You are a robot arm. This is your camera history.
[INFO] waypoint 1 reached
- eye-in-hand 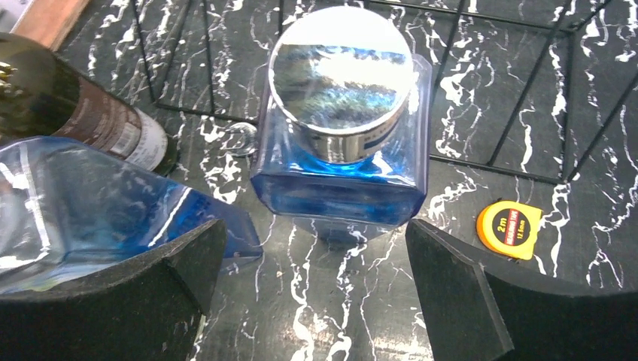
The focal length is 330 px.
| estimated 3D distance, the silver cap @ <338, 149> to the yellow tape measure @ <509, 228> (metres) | 0.33 |
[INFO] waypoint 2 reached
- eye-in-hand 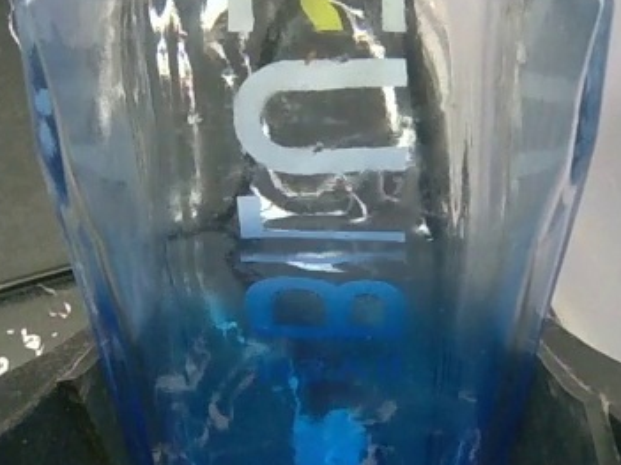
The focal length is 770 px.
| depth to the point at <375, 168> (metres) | 0.10 |
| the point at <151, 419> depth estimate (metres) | 0.12 |
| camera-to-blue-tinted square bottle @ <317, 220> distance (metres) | 0.10 |
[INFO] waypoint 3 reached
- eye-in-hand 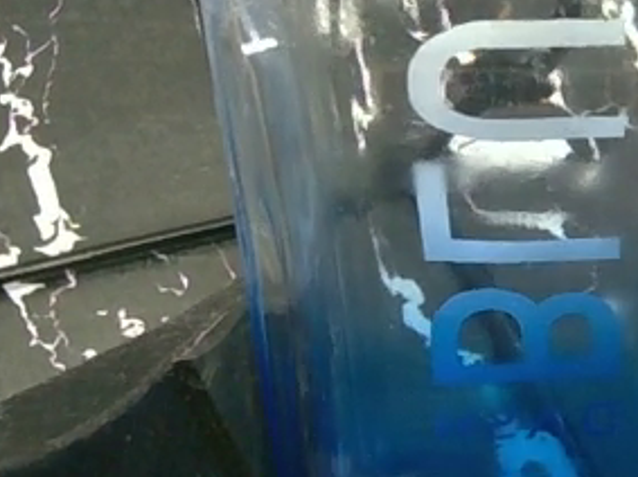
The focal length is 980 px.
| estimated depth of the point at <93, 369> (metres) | 0.10 |
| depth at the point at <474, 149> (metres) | 0.11 |
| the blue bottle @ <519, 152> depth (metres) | 0.11 |
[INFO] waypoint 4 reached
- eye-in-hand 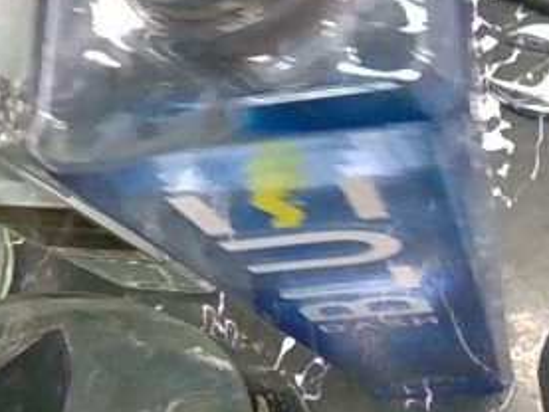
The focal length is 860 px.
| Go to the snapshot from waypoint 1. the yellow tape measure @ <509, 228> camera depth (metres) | 0.34 |
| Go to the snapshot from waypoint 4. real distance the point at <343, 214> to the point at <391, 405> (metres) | 0.24 |
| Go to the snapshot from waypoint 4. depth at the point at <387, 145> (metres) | 0.11 |
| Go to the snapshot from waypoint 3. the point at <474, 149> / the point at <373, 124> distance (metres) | 0.01 |
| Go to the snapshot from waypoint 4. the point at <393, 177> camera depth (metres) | 0.12 |
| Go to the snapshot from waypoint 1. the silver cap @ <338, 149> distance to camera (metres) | 0.08 |
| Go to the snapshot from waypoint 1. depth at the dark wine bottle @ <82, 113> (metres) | 0.25 |
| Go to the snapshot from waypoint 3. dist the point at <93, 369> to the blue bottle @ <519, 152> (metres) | 0.05 |
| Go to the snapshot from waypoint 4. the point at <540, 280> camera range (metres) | 0.36 |
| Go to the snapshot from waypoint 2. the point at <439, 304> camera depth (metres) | 0.11 |
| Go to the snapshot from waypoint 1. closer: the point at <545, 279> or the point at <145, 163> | point at <545, 279> |
